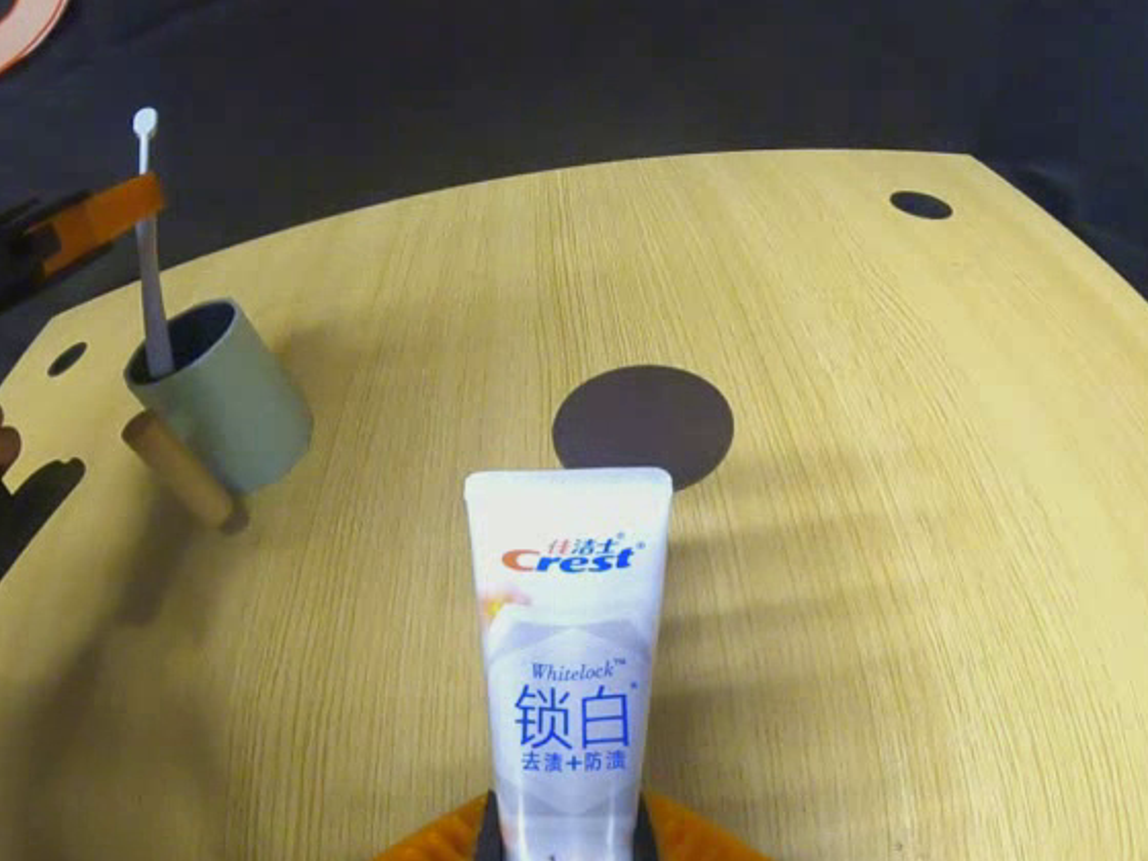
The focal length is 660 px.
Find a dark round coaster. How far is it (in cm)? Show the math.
Pixel: (640, 415)
Edge pixels: (560, 404), (731, 439)
Size in the image = sqrt((731 - 560)^2 + (439 - 404)^2) = 175 px
Real size: about 9.2 cm
Distance from the camera = focal length * real size / size in the image = 660 * 9.2 / 175 = 34.7 cm
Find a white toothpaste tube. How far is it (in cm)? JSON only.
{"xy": [566, 523], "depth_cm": 11.0}
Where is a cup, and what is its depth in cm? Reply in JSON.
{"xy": [230, 404], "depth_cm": 30.6}
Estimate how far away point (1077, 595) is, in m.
0.225
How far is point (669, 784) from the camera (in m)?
0.222
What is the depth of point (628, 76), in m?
0.406
